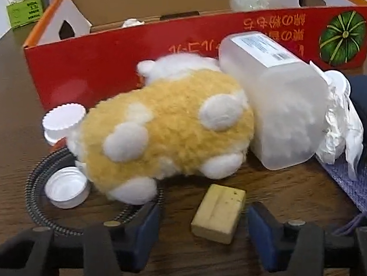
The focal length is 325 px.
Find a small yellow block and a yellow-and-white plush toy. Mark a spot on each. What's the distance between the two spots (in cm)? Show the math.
Small yellow block: pixel (219, 213), depth ≈ 16.9 cm
Yellow-and-white plush toy: pixel (164, 138), depth ≈ 16.3 cm
Difference across the image ≈ 4.9 cm
Depth difference = 16.9 − 16.3 = 0.6 cm
Distance = √(difference across the image² + depth difference²) = √(4.9² + 0.6²) = 4.9 cm
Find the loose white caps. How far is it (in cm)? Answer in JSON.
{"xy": [66, 186], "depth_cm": 19.1}
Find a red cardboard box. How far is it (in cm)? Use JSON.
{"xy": [121, 65], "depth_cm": 25.4}
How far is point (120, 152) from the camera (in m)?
0.152
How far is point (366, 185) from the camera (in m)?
0.183
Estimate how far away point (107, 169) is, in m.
0.156
